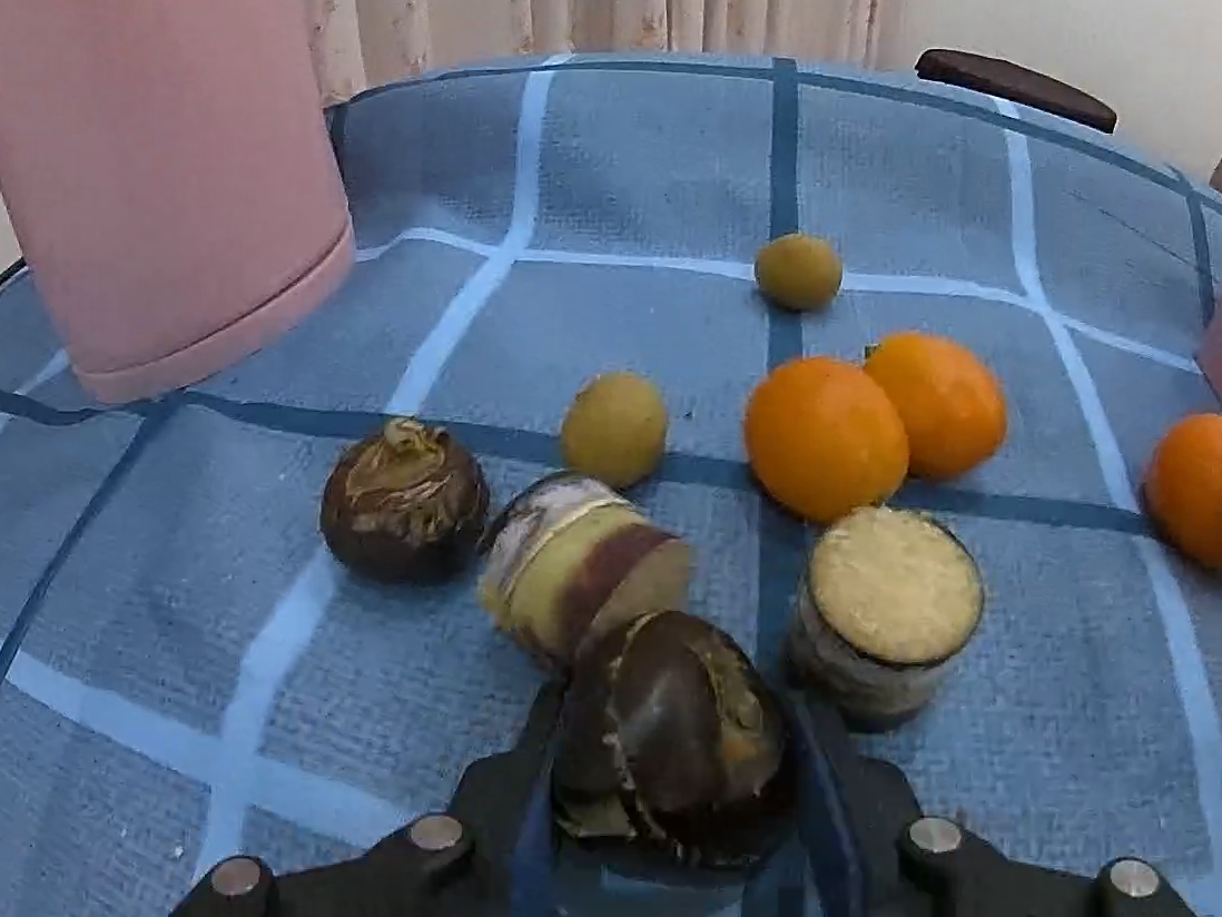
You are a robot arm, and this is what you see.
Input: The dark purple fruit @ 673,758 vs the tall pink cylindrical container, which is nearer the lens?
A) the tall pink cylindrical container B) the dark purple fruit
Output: B)
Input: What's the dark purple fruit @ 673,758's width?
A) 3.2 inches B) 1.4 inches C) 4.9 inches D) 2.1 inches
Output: B)
